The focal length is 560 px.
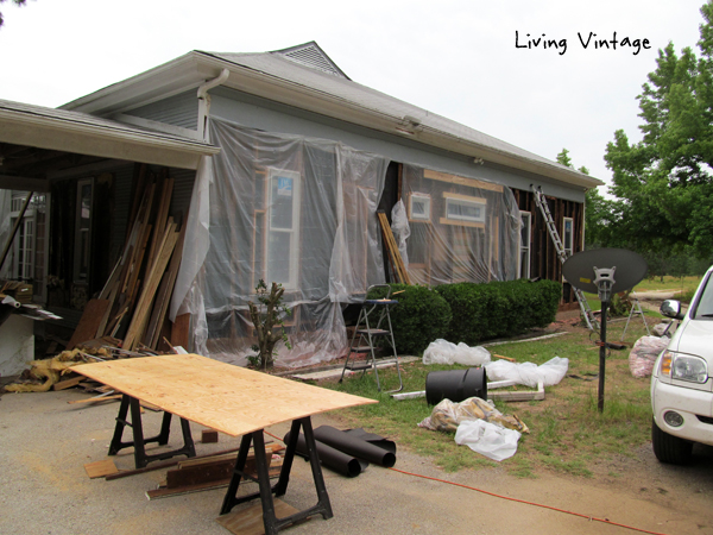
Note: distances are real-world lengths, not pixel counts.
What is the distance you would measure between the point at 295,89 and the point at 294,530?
20.0 ft

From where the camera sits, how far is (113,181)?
902 cm

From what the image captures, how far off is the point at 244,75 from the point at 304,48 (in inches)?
274

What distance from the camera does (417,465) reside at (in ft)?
14.0

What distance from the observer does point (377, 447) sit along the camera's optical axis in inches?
167

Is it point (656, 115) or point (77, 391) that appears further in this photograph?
point (656, 115)

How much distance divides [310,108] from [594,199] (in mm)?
20536

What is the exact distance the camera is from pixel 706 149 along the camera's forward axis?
2116 centimetres

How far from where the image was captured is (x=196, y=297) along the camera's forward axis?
697cm

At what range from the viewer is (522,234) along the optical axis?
46.9 ft

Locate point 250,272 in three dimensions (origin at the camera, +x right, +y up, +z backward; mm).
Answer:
(-1472, -74, -7699)

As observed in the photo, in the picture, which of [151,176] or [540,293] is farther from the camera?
[540,293]

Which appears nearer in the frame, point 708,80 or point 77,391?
point 77,391

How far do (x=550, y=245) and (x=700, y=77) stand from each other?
12.5 meters

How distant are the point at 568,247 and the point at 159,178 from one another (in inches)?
494

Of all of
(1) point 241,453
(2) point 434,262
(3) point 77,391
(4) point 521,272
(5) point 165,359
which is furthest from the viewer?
(4) point 521,272

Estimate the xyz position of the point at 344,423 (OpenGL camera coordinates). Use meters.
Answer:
(-0.12, -1.52, -5.41)

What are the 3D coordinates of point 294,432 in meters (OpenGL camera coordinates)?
(-0.39, -1.03, -3.48)

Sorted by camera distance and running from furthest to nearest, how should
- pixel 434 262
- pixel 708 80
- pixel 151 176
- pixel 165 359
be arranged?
pixel 708 80 > pixel 434 262 > pixel 151 176 > pixel 165 359

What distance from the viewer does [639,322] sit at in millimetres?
14508

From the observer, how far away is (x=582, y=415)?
5594 mm

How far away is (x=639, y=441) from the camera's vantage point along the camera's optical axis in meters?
4.93

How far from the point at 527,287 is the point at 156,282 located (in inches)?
322
